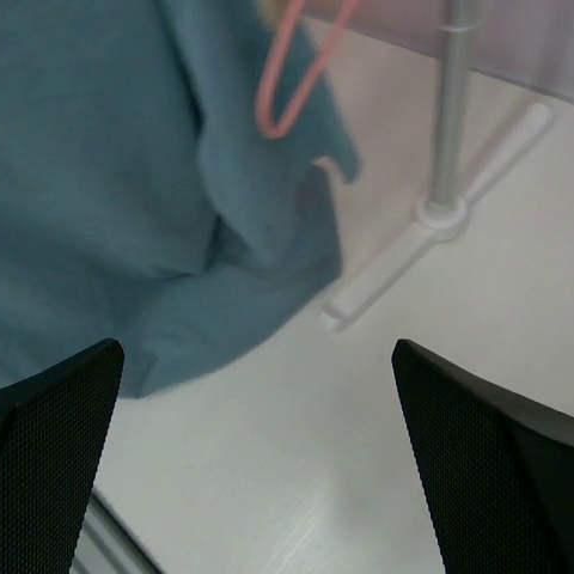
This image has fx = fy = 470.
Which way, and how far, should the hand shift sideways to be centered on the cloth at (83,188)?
Left 13.0 centimetres.

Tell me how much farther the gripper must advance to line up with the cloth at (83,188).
~19.2 centimetres.

